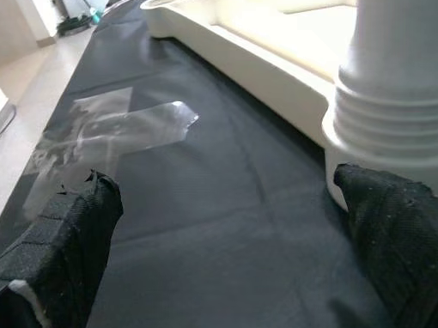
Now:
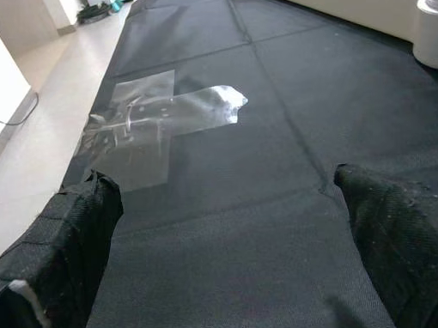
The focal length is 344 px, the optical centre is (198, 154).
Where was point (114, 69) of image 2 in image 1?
[74, 85]
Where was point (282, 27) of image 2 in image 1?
hidden
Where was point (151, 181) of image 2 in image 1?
hidden
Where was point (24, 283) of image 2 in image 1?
on the gripper
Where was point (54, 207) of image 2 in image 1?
on the gripper
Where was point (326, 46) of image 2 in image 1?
hidden
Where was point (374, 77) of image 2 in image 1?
hidden
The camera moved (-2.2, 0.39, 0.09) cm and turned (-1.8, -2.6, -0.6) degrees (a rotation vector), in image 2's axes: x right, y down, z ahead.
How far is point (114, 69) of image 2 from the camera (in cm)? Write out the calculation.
In image 1: (74, 85)
Lens distortion: small
With the camera's turn undone = (74, 85) rotated by (1.8, 2.6, 0.6) degrees = (91, 74)
Shift in x = 91 - 114 = -23 px
Pixels from centre = 91 - 198 = -107 px
Depth = (focal length · move right - pixels from centre · move ahead) / shift = (344 · (-2.2) - (-107) · 0.09) / (-23) = (-756.8 - (-9.63)) / (-23) = -747.17 / (-23) = 32.5 cm
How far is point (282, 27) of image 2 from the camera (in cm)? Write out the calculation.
In image 1: hidden, so can't triangulate
Depth by eye ≈ 30.2 cm
